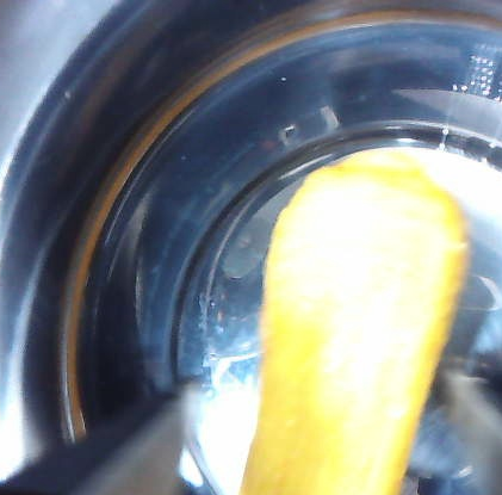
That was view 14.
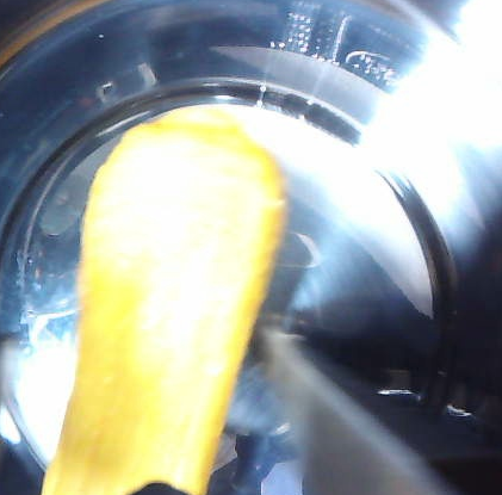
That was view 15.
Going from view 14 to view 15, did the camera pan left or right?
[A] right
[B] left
[A] right
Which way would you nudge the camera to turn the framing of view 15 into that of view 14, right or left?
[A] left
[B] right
[A] left
